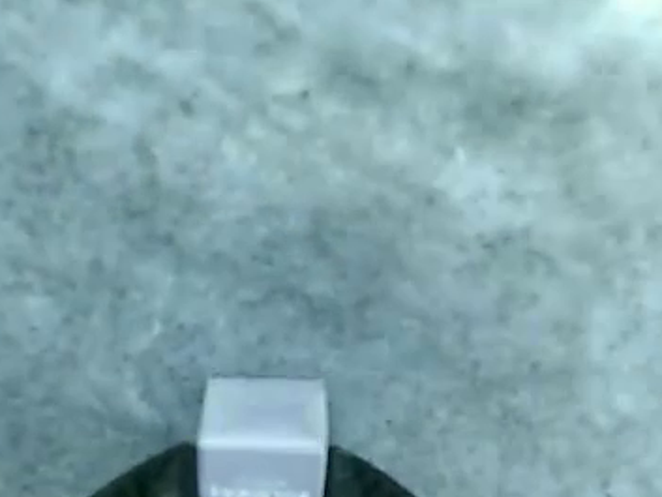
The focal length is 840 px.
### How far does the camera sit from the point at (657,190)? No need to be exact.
4 in

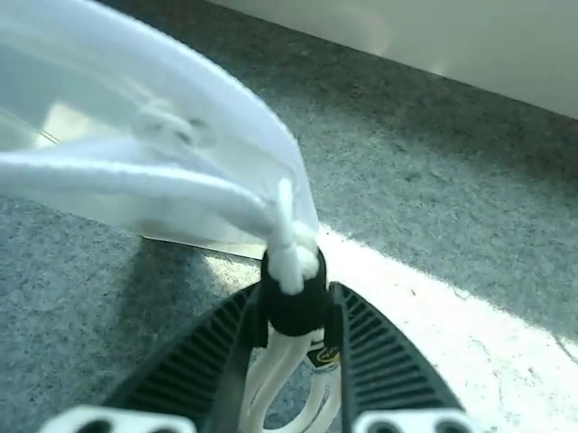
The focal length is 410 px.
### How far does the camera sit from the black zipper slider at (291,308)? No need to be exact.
5 in

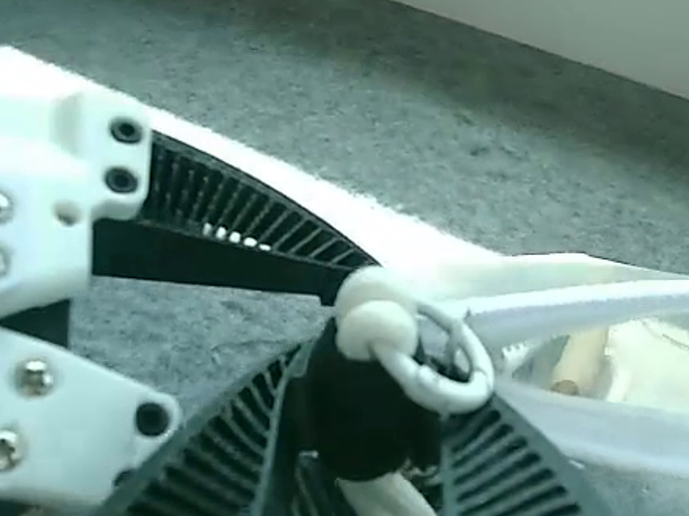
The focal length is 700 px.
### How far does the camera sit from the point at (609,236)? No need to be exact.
15 in

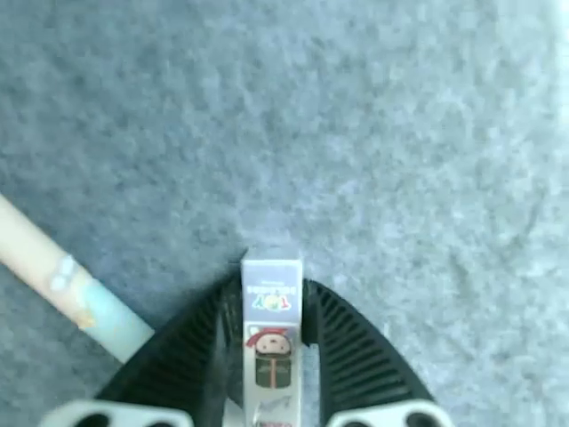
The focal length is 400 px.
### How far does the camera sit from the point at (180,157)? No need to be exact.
4 in

